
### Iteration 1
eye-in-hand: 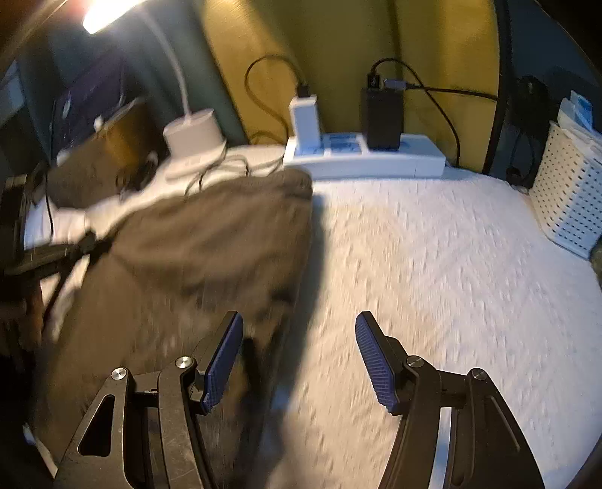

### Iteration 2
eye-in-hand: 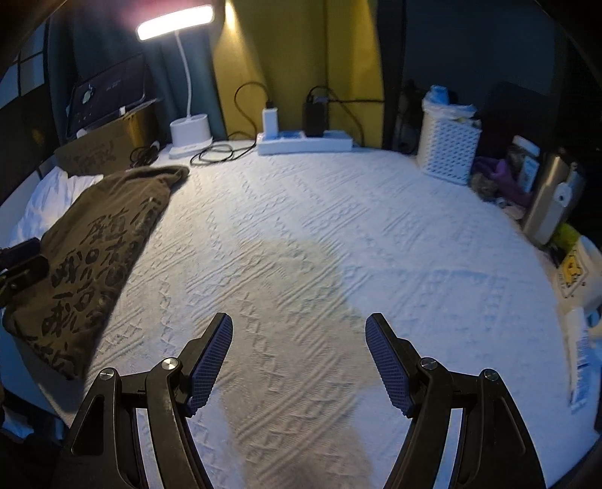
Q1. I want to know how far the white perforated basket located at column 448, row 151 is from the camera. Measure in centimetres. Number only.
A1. 33.6

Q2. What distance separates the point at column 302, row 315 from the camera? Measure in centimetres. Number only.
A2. 18.6

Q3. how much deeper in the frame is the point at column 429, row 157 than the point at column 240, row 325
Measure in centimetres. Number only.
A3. 18.3

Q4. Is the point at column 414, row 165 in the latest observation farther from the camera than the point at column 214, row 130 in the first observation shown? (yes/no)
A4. yes

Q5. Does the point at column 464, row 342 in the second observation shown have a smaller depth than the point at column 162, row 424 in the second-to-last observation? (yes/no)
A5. no

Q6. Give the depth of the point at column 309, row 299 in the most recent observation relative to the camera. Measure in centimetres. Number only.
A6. 19.6

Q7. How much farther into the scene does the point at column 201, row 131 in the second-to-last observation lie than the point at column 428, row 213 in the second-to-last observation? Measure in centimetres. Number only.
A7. 10.2

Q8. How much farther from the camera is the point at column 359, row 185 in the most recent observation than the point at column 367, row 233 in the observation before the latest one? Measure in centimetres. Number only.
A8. 14.0

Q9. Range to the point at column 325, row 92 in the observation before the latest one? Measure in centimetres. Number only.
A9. 22.4

